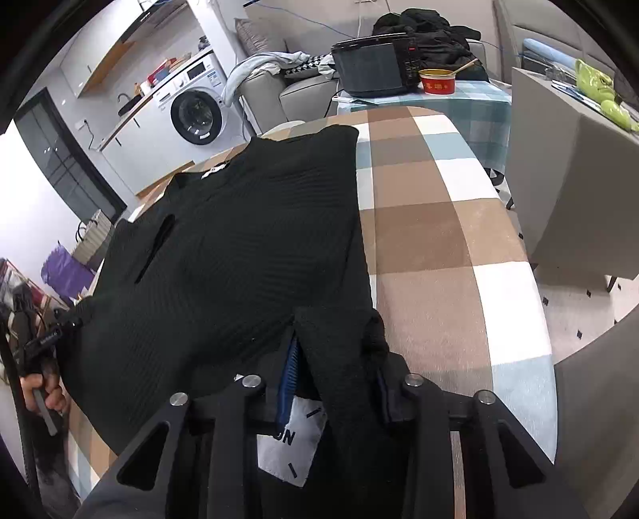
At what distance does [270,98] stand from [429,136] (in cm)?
128.7

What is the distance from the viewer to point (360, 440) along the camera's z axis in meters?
0.08

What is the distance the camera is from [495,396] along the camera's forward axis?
63mm

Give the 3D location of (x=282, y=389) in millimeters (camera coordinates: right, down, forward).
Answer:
(-16, 39, 77)

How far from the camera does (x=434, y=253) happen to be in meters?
0.16

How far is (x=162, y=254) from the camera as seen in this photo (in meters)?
0.23

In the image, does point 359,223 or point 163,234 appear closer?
point 359,223

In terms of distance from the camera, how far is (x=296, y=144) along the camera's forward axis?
28.3 cm

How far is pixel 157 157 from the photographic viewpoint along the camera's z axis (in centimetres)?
170.5

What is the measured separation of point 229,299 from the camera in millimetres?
163

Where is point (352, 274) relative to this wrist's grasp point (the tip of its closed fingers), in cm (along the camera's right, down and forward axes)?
(1.3, -3.7, 2.3)

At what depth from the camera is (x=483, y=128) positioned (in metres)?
0.54

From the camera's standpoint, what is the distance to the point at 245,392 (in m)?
0.07

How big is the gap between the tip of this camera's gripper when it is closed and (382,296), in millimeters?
45

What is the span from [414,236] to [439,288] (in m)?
0.05

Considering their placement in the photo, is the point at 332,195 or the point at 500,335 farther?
the point at 332,195

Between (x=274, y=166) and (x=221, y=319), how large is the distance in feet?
0.60

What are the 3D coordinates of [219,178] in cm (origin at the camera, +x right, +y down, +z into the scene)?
(-15.7, -13.9, 30.5)

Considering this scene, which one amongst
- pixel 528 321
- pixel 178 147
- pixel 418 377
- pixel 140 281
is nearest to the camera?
pixel 418 377

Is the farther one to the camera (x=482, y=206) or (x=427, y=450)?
(x=482, y=206)

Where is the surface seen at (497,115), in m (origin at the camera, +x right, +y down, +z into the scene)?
(0.504, -0.478, 0.479)

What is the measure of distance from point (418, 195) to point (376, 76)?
0.65 metres

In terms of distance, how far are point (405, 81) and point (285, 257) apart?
0.75m

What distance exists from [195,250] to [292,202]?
0.10m

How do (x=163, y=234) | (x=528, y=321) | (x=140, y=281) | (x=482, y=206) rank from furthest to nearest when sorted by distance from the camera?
(x=163, y=234) > (x=140, y=281) > (x=482, y=206) > (x=528, y=321)

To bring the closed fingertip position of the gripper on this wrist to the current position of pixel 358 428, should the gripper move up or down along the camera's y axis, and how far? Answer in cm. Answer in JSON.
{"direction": "down", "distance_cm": 2.4}

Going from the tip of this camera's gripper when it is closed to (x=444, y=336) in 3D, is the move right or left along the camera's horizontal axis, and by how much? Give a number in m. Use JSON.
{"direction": "right", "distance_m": 0.065}
